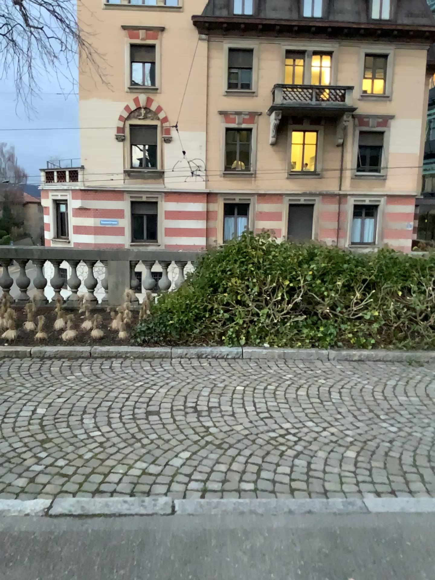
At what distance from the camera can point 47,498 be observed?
271 cm

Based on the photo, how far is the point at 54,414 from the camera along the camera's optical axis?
3951 mm

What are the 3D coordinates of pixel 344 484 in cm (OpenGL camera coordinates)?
(81, -127, -303)

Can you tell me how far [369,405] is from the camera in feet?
14.2

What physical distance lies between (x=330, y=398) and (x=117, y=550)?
271 centimetres

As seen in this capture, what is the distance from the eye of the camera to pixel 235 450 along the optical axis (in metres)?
3.45

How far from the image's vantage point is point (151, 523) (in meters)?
2.45

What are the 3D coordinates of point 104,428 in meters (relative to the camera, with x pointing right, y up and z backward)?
(-0.88, -1.13, -3.75)

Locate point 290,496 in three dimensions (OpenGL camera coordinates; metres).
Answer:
(0.43, -1.25, -2.82)

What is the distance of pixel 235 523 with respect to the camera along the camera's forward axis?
2479mm

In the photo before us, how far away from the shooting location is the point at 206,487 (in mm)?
2924

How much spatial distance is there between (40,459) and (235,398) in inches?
71.6

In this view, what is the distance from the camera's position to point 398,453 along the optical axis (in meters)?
3.48

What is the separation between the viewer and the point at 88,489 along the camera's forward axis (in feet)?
9.45

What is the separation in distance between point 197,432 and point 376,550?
1.70 m
